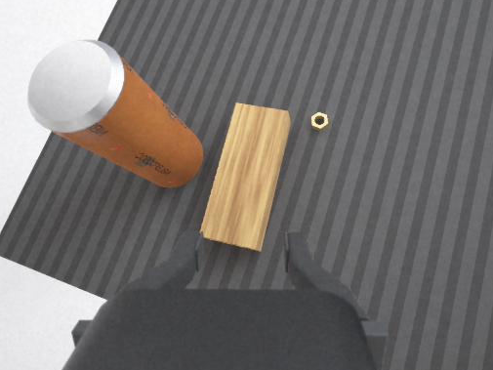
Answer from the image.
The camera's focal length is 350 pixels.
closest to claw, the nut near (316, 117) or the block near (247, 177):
The block
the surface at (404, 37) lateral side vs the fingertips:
Right
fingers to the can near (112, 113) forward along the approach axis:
2.9 centimeters
